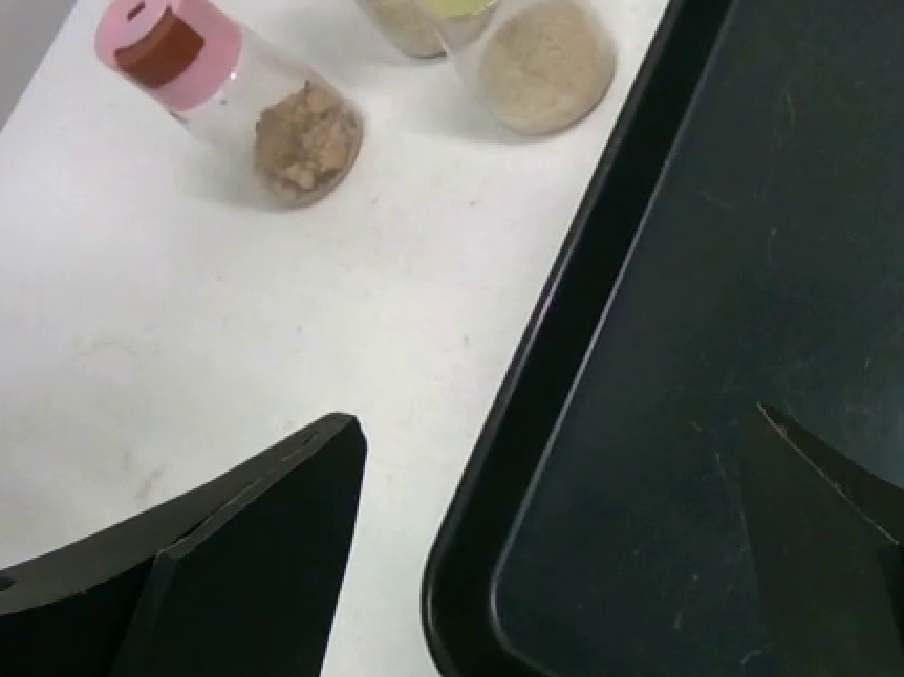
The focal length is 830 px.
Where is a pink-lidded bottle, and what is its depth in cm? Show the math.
Pixel: (248, 99)
Endpoints: (193, 133), (264, 43)
Apparent span = √((264 − 193)² + (133 − 43)²) = 115 px
Real span ≈ 5.0 cm
Distance = focal length × real span / apparent span = 830 × 5.0 / 115 = 36.1 cm
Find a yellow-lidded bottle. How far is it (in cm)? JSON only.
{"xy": [533, 51], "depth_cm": 31.8}
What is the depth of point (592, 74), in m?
0.34
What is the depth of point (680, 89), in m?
0.33
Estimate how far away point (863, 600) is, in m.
0.09
